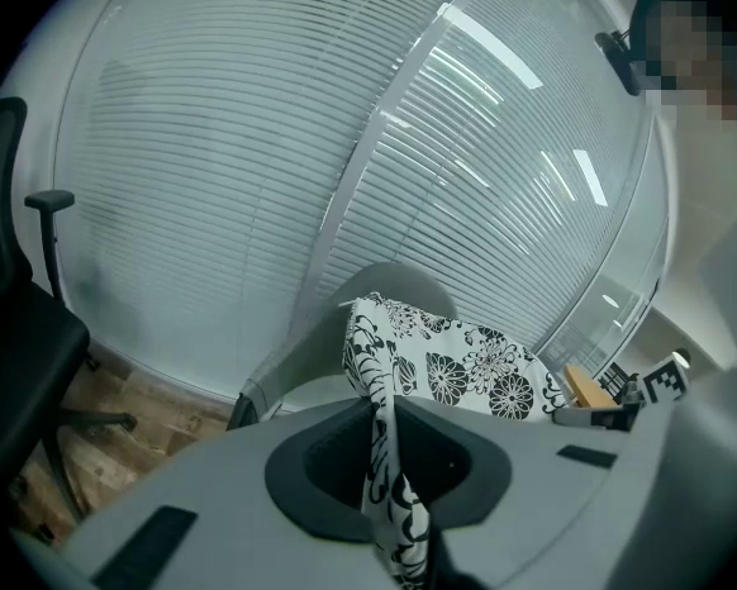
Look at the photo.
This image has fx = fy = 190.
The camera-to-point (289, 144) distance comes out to 302 mm.
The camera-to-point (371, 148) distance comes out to 326 mm.
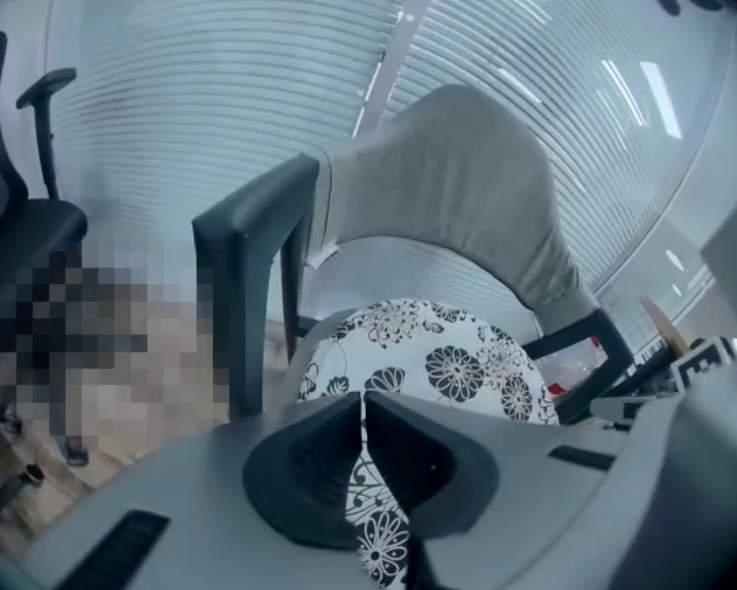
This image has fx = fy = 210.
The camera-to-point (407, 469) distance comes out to 73 mm.
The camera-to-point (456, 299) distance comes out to 638 mm.
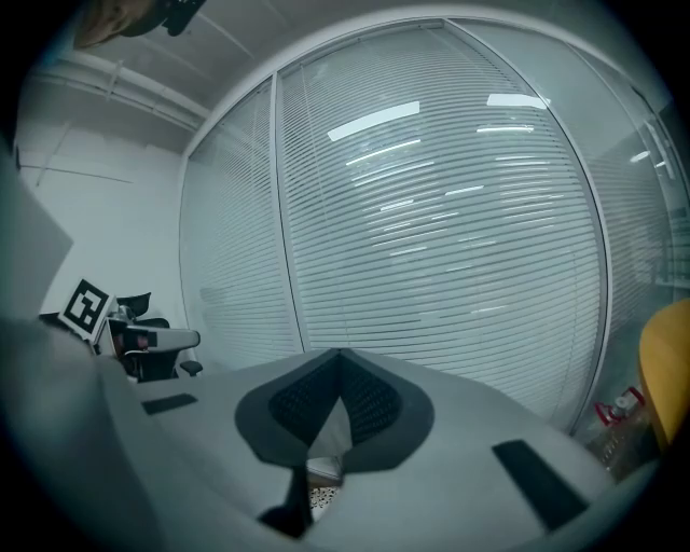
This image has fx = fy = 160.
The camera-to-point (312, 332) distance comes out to 537 mm.
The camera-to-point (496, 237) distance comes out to 336 mm.
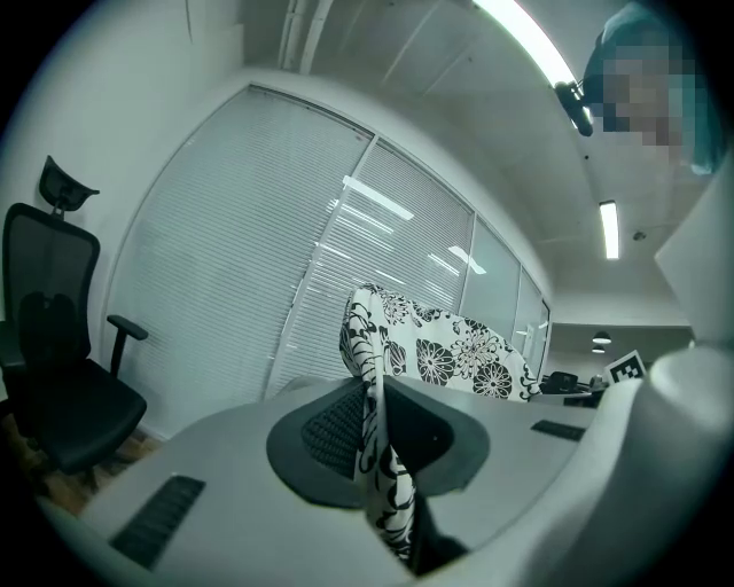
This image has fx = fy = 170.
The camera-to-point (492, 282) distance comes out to 704 mm.
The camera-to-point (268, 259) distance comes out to 422 mm.
